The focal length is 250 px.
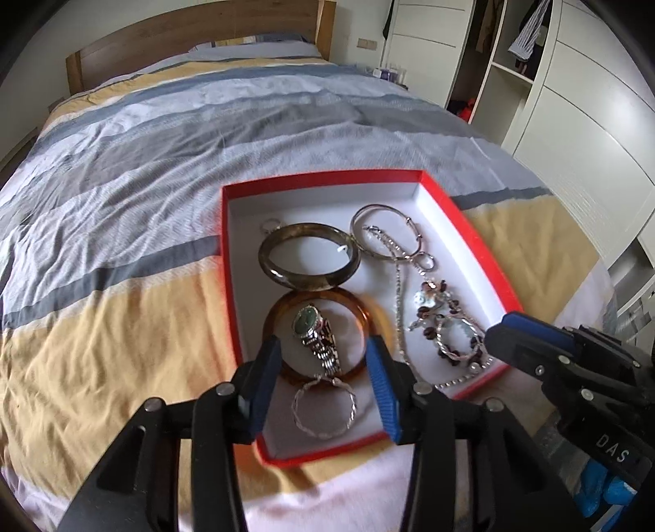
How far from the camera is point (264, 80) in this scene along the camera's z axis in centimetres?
57.9

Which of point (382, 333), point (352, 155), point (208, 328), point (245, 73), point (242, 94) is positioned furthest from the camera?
point (245, 73)

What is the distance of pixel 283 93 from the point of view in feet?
1.542

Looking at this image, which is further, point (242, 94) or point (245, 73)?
point (245, 73)

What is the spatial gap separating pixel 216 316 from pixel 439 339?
160mm

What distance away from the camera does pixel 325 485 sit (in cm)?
10.8

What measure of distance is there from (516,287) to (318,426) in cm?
23.3

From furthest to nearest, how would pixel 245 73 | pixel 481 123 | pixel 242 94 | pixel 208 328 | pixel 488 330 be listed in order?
pixel 481 123 → pixel 245 73 → pixel 242 94 → pixel 208 328 → pixel 488 330

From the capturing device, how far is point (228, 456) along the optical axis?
0.048 m

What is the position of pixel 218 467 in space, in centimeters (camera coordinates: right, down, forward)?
(-2.5, 4.6, 4.3)

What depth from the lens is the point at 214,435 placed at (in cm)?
5.4

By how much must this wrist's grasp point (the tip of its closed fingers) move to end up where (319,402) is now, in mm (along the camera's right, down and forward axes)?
(-2, 42, 8)

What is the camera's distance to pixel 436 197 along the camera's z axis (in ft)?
0.749

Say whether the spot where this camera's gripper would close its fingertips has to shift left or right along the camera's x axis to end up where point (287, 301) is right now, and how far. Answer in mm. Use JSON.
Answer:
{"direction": "left", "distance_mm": 24}

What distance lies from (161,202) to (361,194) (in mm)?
213

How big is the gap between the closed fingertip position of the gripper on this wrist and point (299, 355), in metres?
0.032

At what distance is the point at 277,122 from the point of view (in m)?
0.344

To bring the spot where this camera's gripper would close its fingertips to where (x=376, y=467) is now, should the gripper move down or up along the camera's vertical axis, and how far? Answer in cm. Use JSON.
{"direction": "down", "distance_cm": 7.3}

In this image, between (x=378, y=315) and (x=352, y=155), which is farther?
(x=352, y=155)

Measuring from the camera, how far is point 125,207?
21.0cm

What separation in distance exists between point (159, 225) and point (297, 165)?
0.547 ft

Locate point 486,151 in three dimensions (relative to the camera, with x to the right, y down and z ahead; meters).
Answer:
(0.343, -0.264, 0.403)

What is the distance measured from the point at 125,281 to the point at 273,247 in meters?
0.132

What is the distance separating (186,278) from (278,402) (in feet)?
0.368

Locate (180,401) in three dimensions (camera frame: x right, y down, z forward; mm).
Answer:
(-85, 74, 117)

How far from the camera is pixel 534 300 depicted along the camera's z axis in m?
0.201

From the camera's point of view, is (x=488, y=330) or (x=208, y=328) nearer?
(x=488, y=330)
